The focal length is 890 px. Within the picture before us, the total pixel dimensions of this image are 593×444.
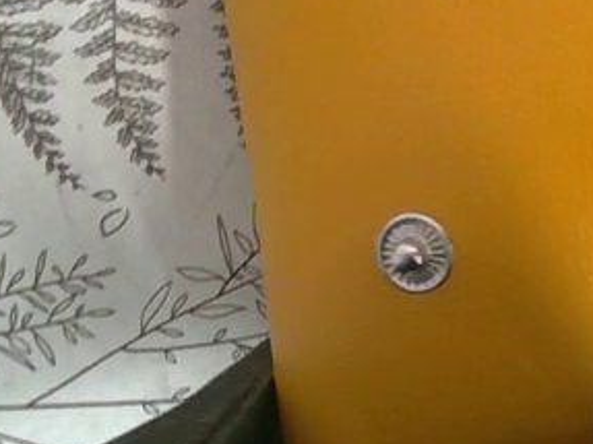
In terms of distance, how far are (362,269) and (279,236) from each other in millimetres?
13

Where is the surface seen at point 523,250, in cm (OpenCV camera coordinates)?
(2.5, 0.3, 9.5)

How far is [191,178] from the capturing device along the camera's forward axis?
0.151 metres

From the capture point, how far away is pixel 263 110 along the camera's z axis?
0.107 m

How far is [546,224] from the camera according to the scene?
0.094 metres

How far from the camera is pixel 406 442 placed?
0.105m

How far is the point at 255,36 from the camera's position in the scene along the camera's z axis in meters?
0.105

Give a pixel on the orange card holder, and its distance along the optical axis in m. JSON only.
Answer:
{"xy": [447, 155], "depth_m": 0.095}

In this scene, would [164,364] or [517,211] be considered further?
[164,364]

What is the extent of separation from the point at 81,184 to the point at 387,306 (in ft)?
0.212

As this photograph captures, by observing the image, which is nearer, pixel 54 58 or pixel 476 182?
pixel 476 182

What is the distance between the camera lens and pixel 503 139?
93 millimetres

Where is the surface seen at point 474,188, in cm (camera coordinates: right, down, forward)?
(1.9, -0.4, 9.5)

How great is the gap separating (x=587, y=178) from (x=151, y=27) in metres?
0.080

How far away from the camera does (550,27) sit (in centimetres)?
8.9

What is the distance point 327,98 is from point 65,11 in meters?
0.060

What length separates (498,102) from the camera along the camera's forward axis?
0.092 meters
